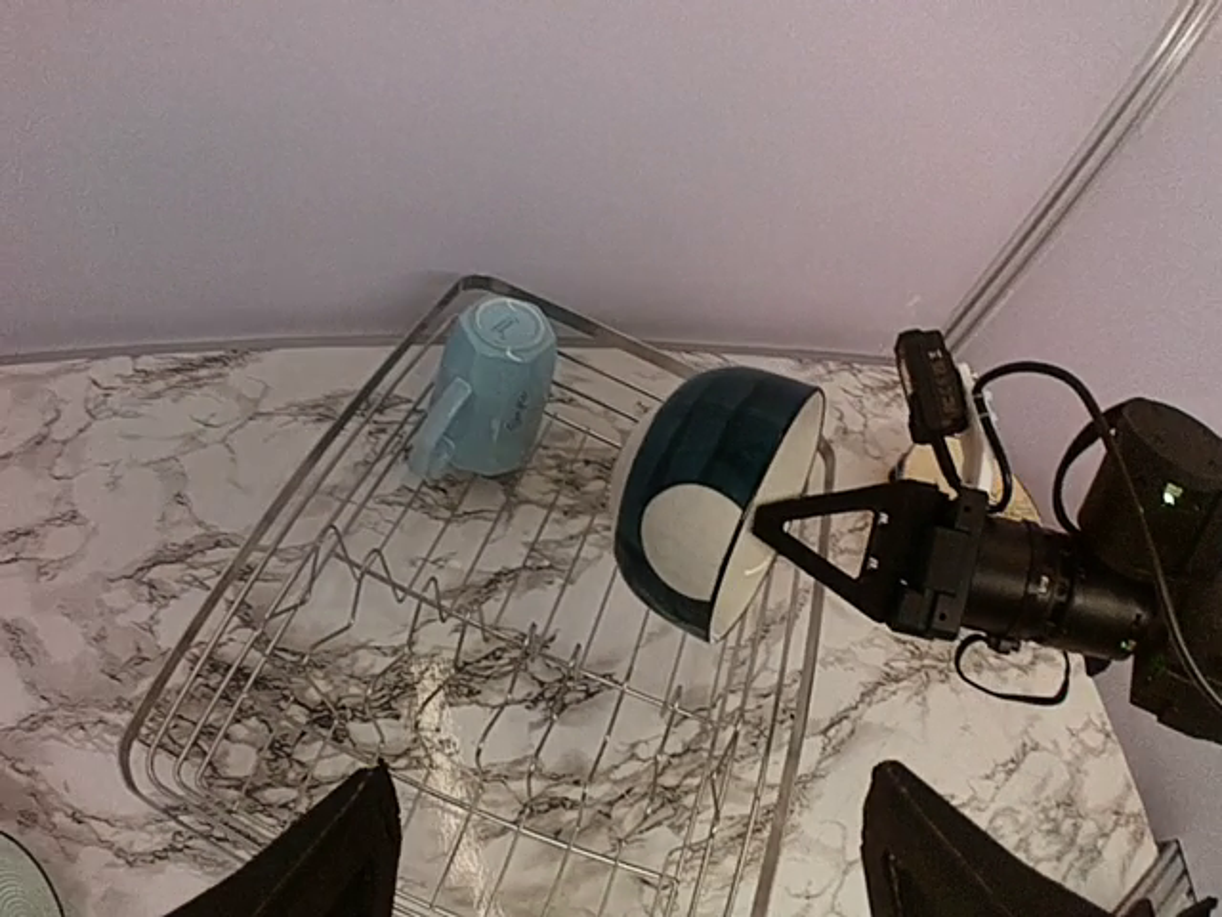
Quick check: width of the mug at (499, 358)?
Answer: 7.5 centimeters
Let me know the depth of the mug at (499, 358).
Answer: 38.0 centimeters
